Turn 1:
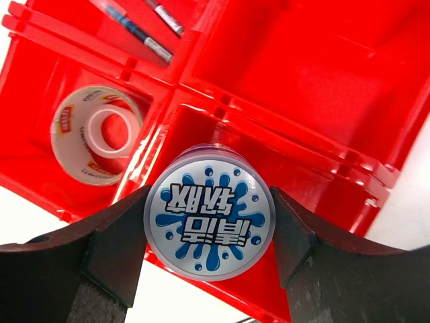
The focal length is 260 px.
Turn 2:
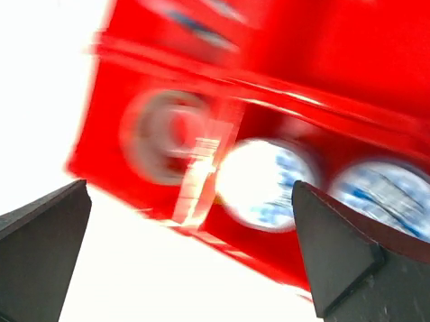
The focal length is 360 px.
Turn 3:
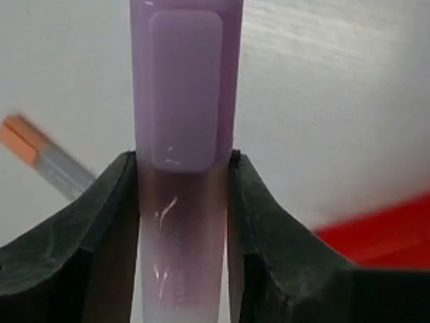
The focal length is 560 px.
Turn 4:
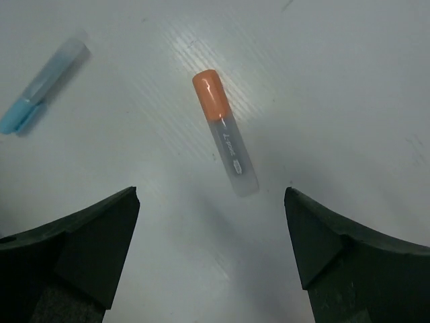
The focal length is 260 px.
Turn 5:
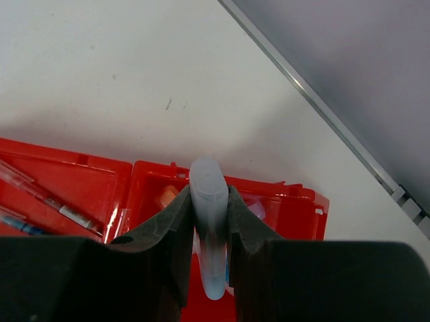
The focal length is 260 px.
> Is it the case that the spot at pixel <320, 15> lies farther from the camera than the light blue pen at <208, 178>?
Yes
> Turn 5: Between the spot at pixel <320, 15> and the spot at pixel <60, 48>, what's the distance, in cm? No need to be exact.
Roughly 27 cm
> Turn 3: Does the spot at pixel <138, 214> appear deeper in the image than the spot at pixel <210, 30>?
Yes
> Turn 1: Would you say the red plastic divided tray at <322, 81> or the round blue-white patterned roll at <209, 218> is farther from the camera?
The red plastic divided tray
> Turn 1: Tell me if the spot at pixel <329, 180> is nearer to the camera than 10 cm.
No
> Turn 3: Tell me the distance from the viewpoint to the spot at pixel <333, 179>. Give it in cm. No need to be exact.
Roughly 35 cm
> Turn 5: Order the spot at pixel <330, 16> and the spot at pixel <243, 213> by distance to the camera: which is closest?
The spot at pixel <243, 213>
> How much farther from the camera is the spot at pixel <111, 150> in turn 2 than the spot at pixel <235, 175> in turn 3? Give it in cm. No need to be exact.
24 cm
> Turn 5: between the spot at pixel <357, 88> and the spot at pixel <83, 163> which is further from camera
The spot at pixel <357, 88>
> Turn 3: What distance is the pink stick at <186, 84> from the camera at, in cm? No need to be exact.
Roughly 12 cm
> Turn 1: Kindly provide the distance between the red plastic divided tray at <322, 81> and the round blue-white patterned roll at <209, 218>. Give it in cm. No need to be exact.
Roughly 18 cm
